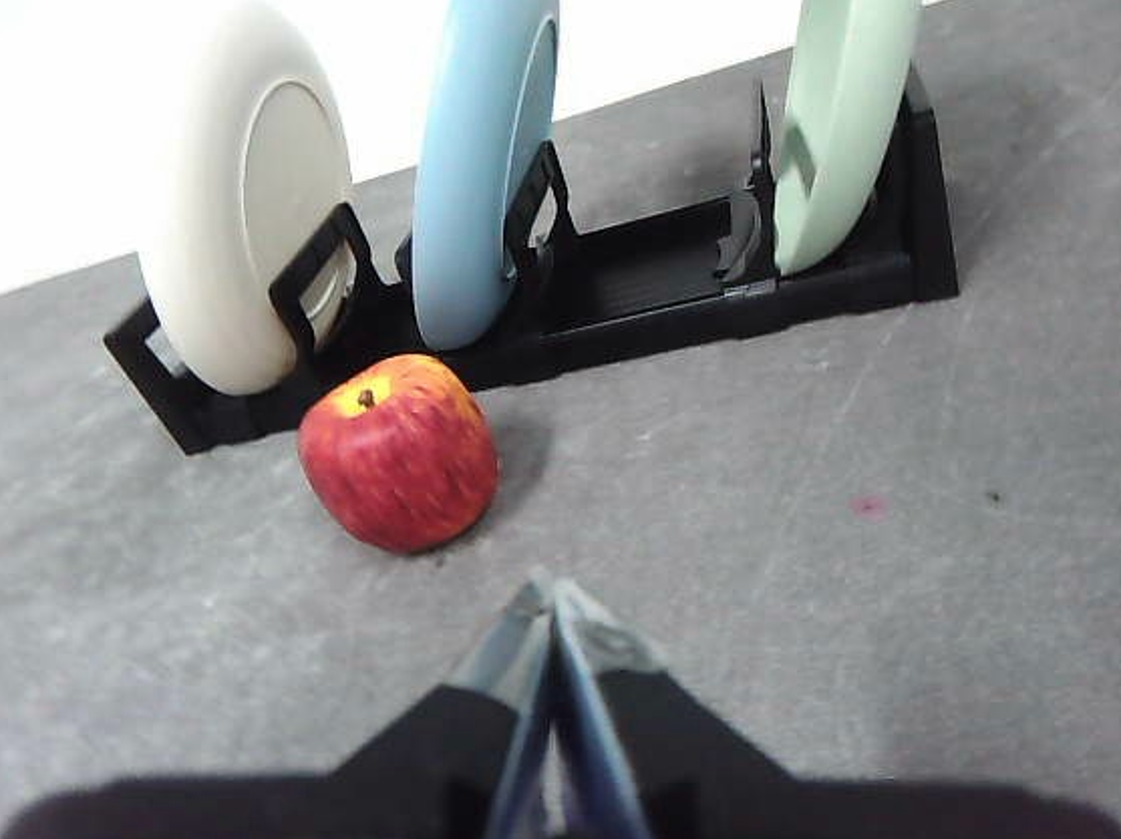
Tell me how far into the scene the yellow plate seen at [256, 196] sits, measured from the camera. 41.8 cm.
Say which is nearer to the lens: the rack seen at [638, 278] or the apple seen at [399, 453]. The apple.
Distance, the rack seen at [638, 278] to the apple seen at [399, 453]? 19.7 cm.
